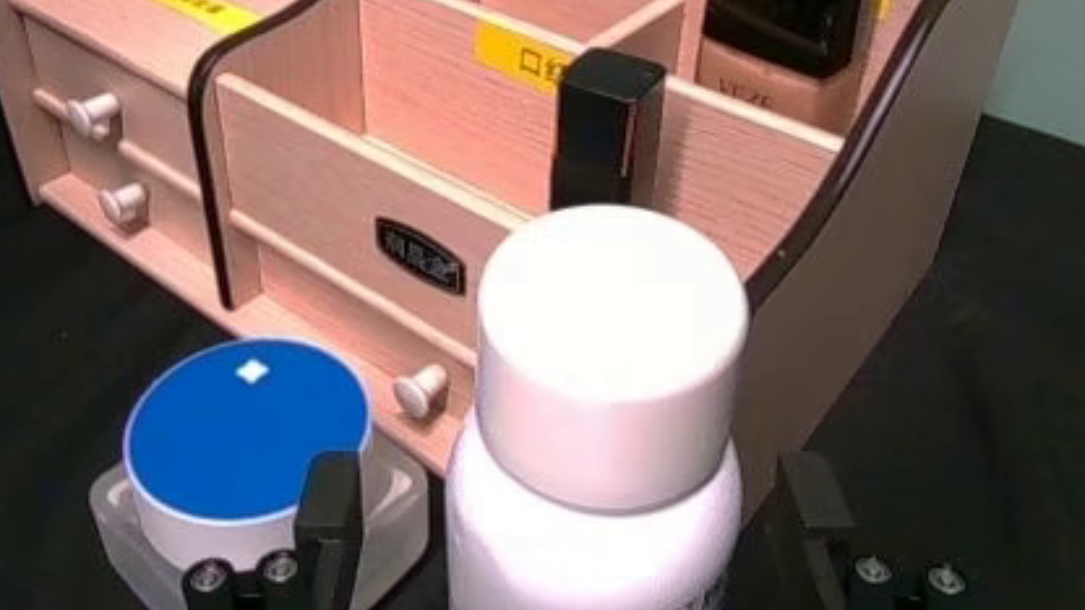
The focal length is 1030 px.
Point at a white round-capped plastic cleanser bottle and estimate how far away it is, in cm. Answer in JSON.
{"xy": [590, 501], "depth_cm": 13.2}
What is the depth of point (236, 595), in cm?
11.7
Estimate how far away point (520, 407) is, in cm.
12.9
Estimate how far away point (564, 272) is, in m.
0.14
